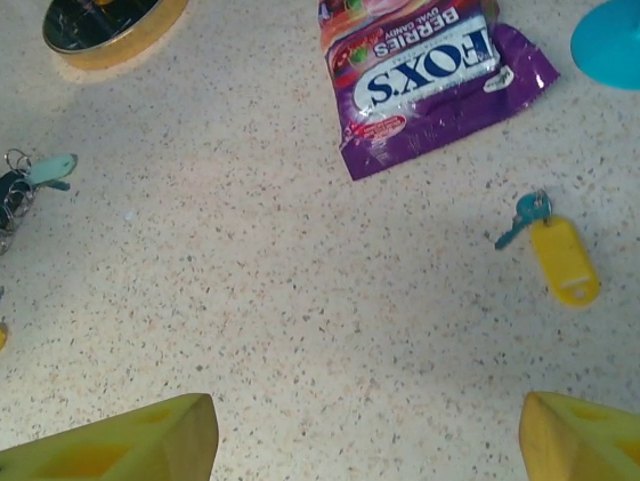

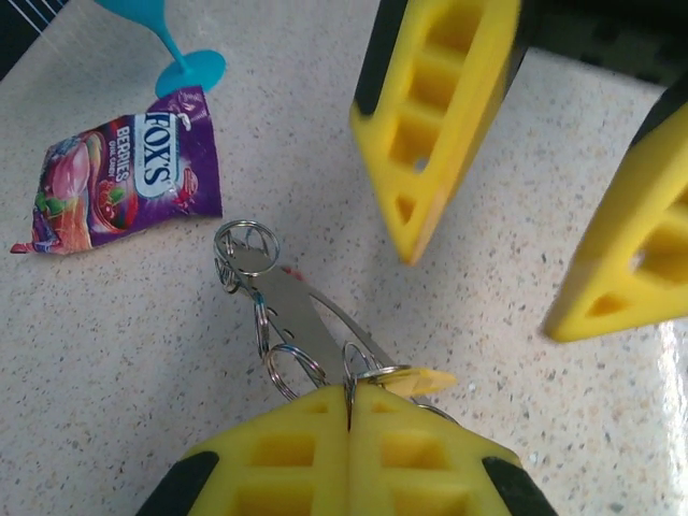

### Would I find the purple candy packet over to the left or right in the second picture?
Left

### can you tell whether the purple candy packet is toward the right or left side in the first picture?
Right

